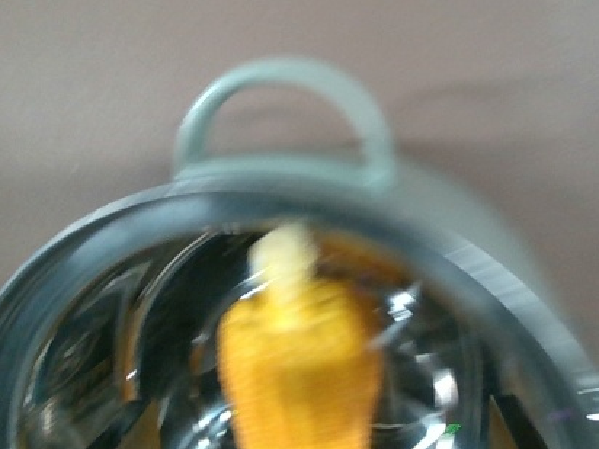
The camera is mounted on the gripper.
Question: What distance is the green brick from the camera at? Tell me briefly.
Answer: I can't answer that: there isn't a green brick in the photo.

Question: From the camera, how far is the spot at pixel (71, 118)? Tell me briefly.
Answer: The spot at pixel (71, 118) is at a depth of 0.330 m.

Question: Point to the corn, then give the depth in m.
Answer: (301, 384), 0.189 m

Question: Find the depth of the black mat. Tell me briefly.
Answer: This image doesn't seem to have a black mat in it.

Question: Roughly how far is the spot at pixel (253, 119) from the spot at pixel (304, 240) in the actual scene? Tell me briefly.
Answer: distance from the spot at pixel (253, 119) to the spot at pixel (304, 240) is roughly 0.147 m

